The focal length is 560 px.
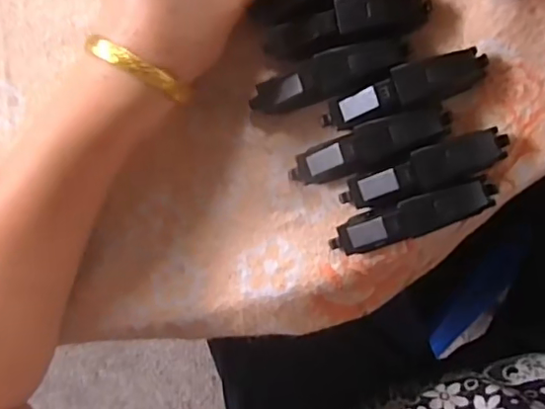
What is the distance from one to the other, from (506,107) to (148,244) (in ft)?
0.647

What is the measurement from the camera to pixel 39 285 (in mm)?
267

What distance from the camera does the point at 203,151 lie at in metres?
0.302

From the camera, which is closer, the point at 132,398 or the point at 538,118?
the point at 538,118

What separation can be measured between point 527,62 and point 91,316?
0.860 feet

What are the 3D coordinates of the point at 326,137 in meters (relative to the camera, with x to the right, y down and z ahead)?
(0.028, -0.034, 0.288)

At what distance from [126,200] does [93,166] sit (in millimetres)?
52

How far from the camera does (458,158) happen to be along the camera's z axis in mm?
265

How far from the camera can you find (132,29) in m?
0.241

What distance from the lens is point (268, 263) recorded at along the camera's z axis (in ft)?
0.962

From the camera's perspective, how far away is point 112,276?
11.99 inches

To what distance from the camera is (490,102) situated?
278mm

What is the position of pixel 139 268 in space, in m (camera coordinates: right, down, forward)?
(-0.072, 0.035, 0.302)

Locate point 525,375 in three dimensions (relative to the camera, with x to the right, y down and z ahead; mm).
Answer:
(162, 110, 357)

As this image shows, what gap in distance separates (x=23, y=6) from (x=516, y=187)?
0.934 ft

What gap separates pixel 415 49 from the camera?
28.1 centimetres

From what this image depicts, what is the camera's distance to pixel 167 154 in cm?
30.7

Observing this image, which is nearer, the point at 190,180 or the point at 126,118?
the point at 126,118

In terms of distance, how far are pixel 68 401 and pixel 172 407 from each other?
211mm

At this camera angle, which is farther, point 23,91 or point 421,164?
point 23,91

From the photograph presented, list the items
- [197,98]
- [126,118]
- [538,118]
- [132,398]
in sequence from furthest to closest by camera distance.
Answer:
1. [132,398]
2. [197,98]
3. [538,118]
4. [126,118]

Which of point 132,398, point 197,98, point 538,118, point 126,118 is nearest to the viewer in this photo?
point 126,118

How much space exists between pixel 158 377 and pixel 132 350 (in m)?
0.074
